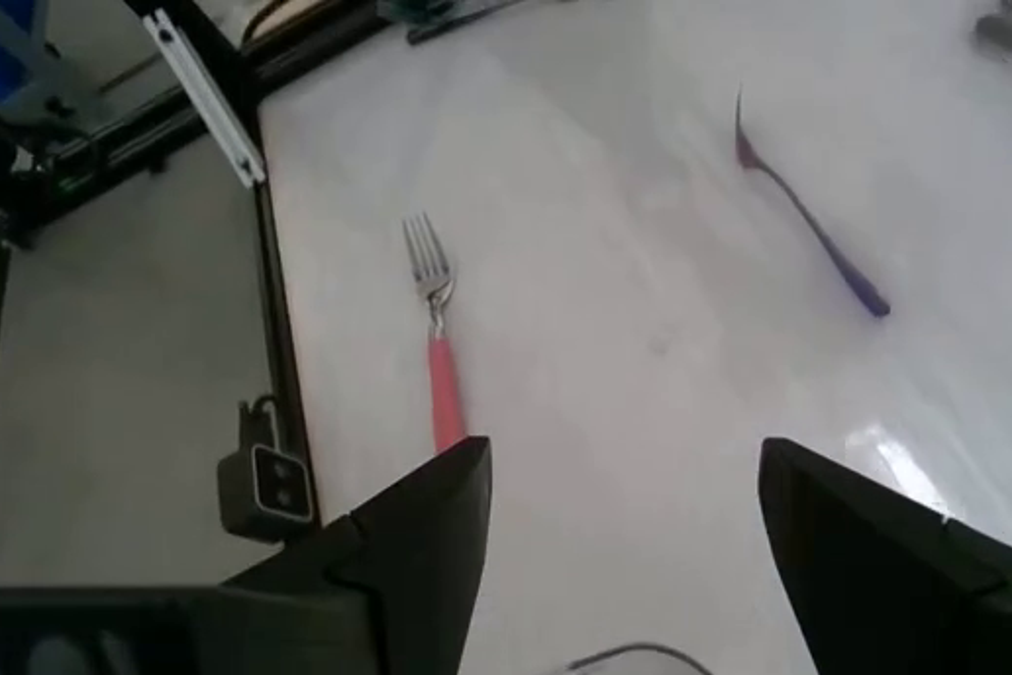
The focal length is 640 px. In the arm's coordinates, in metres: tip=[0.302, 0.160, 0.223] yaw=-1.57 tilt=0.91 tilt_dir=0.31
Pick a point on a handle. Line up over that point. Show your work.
Handle: at (448, 403)
Spot straight below the gripper: (768, 611)
Error right in the picture: about -0.172 m
Error up in the picture: about 0.124 m
Picture right, in the arm's axes = (cos(yaw), sin(yaw)) = (cos(-1.57), sin(-1.57)) = (0.001, -1.000)
Picture up, in the arm's axes = (-sin(yaw), cos(yaw)) = (1.000, 0.001)
Move = error right * picture right + error up * picture up = -0.172 * (0.001, -1.000) + 0.124 * (1.000, 0.001) = (0.124, 0.172) m
Target = tip + move = (0.302, 0.160) + (0.124, 0.172) = (0.426, 0.332) m
Length of the move = sqrt(0.124^2 + 0.172^2) = 0.212 m
Lined up to begin with (within 0.02 m)? 0.212 >= 0.02, so no
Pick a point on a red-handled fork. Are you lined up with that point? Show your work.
Red-handled fork: at (430, 265)
Spot straight below the gripper: (768, 611)
Error right in the picture: about -0.200 m
Error up in the picture: about 0.237 m
Picture right, in the arm's axes = (cos(yaw), sin(yaw)) = (cos(-1.57), sin(-1.57)) = (0.001, -1.000)
Picture up, in the arm's axes = (-sin(yaw), cos(yaw)) = (1.000, 0.001)
Move = error right * picture right + error up * picture up = -0.200 * (0.001, -1.000) + 0.237 * (1.000, 0.001) = (0.237, 0.200) m
Target = tip + move = (0.302, 0.160) + (0.237, 0.200) = (0.539, 0.360) m
Length of the move = sqrt(0.237^2 + 0.200^2) = 0.310 m
Lined up (within 0.02 m)? 0.310 >= 0.02, so no
